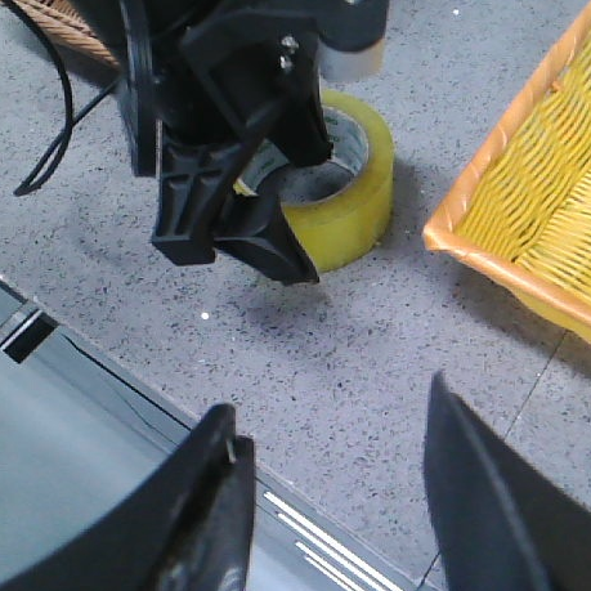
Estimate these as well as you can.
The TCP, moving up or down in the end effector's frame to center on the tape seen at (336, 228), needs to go 3.0 cm down.
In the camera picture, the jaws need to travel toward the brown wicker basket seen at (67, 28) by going up.
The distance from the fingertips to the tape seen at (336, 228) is 24.3 cm.
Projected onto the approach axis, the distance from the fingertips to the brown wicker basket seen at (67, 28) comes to 35.7 cm.
